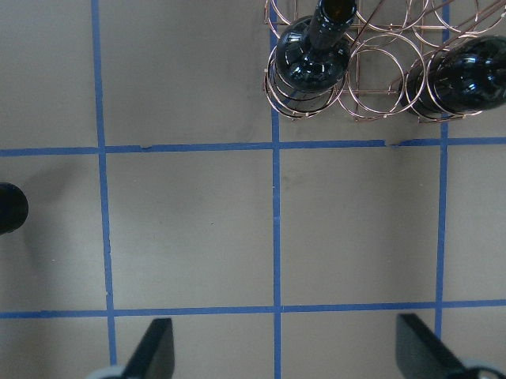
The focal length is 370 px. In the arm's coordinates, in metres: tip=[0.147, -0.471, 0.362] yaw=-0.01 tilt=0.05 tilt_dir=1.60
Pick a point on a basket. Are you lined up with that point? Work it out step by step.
Basket: at (380, 75)
Going straight down, the gripper lands at: (264, 219)
Offset right in the image ≈ 0.161 m
Offset up in the image ≈ 0.200 m
Image right, in the arm's axes = (cos(yaw), sin(yaw)) = (cos(-0.01), sin(-0.01)) = (1.000, -0.010)
Image up, in the arm's axes = (-sin(yaw), cos(yaw)) = (0.010, 1.000)
Move = offset right × image right + offset up × image up = 0.161 × (1.000, -0.010) + 0.200 × (0.010, 1.000) = (0.163, 0.198) m
New position = tip + move = (0.147, -0.471) + (0.163, 0.198) = (0.310, -0.273) m
Length of the move = √(0.163² + 0.198²) = 0.256 m
Lined up (within 0.02 m)? 0.256 ≥ 0.02, so no
